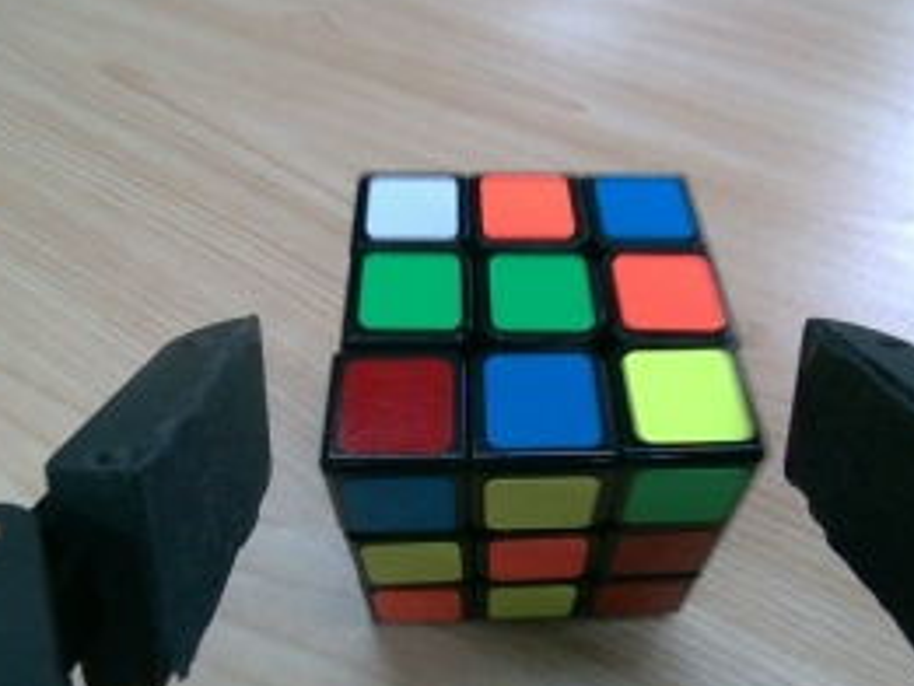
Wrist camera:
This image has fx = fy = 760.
- Is the scrambled colour cube more than 10 centimetres wide, edge to edge? True or false?
- false
